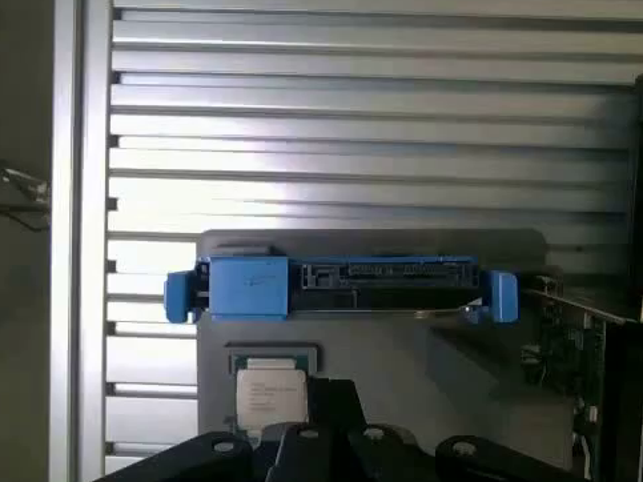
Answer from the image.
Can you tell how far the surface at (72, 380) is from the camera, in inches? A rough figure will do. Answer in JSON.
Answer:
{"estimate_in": 13}
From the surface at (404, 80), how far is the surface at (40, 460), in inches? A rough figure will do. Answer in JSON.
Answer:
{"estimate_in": 48}
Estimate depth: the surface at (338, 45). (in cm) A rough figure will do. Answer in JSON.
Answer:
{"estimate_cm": 33}
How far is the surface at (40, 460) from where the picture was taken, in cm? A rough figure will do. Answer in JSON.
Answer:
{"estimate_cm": 113}
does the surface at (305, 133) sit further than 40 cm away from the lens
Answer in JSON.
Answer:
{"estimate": false}
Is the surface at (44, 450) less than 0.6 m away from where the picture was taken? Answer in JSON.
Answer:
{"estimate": false}
